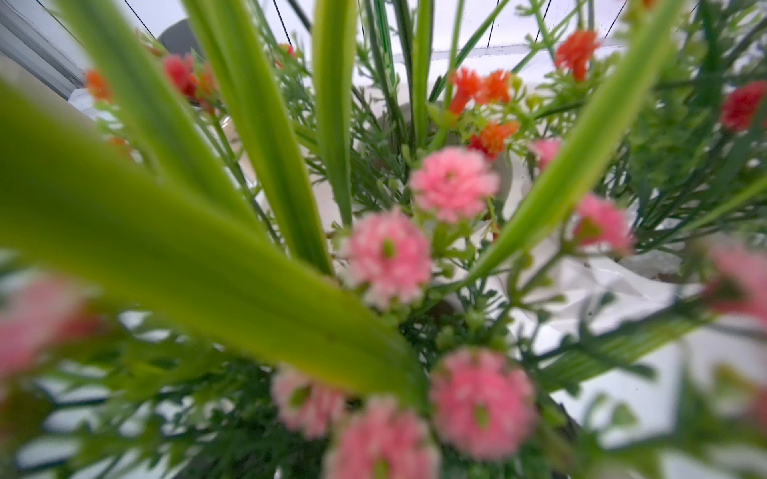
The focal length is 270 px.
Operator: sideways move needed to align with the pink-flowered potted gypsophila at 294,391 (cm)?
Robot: That's 2.1 cm to the left.
